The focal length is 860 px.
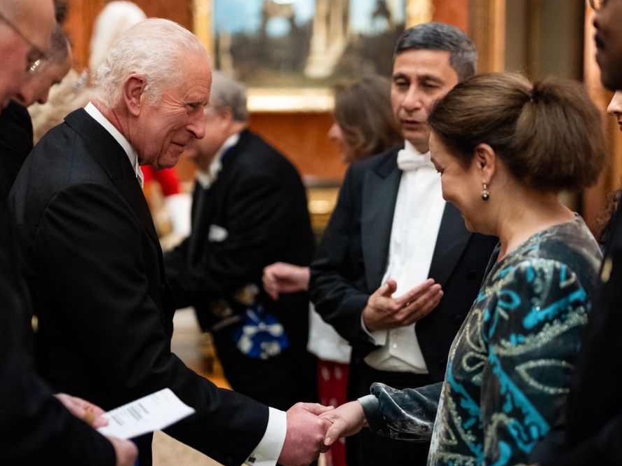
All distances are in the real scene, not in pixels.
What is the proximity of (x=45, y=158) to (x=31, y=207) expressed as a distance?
0.17 m

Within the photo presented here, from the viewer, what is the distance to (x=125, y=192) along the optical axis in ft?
7.67

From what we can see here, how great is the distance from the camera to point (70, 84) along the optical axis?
391 cm

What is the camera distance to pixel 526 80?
204 centimetres

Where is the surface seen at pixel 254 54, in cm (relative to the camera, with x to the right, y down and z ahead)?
(-53, -170, 818)

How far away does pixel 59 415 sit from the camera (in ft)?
5.43

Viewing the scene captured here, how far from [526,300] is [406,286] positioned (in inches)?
49.5

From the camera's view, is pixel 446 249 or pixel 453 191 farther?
pixel 446 249

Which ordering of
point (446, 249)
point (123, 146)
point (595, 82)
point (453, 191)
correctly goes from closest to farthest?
point (453, 191)
point (123, 146)
point (446, 249)
point (595, 82)

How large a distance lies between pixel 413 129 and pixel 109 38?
3.42 m

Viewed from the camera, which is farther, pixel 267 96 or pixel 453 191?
pixel 267 96

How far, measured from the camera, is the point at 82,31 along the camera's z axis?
769cm

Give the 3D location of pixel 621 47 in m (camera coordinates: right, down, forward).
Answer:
(0.55, -0.33, 1.52)

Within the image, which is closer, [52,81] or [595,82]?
[52,81]

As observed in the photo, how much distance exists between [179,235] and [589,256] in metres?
4.44

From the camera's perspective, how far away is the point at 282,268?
394cm

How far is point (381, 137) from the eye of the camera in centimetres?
412

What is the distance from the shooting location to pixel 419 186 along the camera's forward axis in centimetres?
311

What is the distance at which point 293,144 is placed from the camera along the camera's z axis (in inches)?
333

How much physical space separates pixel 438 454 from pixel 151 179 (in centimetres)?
497

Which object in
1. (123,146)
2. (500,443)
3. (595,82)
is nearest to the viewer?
(500,443)

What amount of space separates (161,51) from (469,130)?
3.07ft

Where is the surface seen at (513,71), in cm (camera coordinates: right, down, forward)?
(50, -40, 214)
